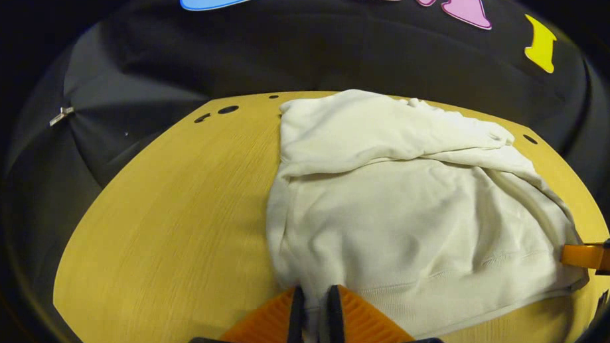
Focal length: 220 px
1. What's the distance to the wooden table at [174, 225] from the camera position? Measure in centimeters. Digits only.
19.3
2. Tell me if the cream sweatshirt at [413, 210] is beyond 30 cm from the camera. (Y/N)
N
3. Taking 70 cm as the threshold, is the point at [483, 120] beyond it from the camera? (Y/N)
N
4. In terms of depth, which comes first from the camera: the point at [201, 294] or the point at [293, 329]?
point at [293, 329]
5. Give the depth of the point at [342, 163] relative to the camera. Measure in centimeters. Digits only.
22.7
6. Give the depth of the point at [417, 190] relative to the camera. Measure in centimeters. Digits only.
19.5
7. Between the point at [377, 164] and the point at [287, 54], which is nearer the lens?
point at [377, 164]
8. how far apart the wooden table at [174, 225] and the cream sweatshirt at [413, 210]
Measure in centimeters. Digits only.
24.5
